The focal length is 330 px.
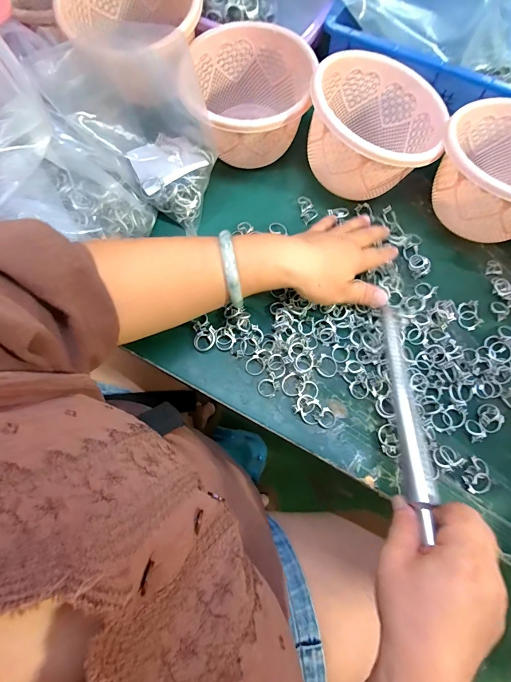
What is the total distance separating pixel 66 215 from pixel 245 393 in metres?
0.250

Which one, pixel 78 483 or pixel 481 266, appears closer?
pixel 78 483

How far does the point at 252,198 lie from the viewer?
0.417 metres

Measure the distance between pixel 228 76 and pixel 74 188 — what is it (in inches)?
9.54

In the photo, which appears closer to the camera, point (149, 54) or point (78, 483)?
point (78, 483)

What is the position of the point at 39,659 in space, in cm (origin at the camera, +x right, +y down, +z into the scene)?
(-7.8, 11.5, 12.1)

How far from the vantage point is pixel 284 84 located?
0.414 m

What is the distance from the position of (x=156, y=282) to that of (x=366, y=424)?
0.232 metres

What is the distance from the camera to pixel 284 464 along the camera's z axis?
1027 millimetres

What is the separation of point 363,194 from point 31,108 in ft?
1.086

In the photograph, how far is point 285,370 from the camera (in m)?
0.333

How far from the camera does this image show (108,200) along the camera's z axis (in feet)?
1.141

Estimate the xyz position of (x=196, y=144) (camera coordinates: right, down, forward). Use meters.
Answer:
(-0.066, -0.220, 0.373)

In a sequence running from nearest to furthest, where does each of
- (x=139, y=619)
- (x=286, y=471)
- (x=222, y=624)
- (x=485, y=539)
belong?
(x=139, y=619) < (x=222, y=624) < (x=485, y=539) < (x=286, y=471)

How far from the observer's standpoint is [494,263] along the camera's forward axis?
0.377 meters

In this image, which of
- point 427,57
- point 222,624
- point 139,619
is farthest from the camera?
point 427,57

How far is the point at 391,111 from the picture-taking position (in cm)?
39.7

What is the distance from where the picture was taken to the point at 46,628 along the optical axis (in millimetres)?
125

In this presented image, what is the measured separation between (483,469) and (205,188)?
408 millimetres

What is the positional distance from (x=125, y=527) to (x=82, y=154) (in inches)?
14.19

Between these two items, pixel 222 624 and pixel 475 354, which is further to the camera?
pixel 475 354

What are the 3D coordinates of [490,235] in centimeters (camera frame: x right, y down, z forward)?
(25.3, -11.4, 35.9)

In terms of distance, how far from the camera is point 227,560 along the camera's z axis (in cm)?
19.4
